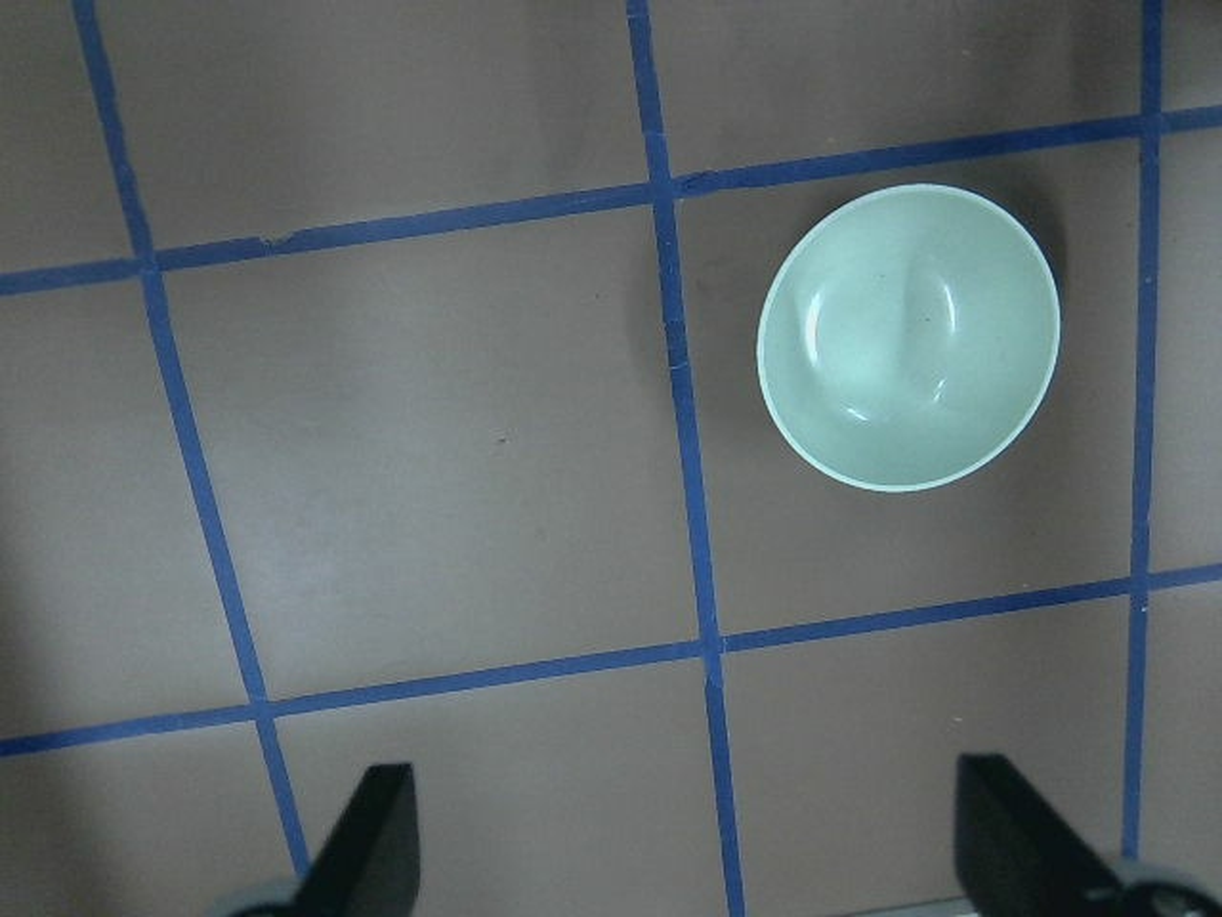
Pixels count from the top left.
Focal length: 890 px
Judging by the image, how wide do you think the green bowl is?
135 mm
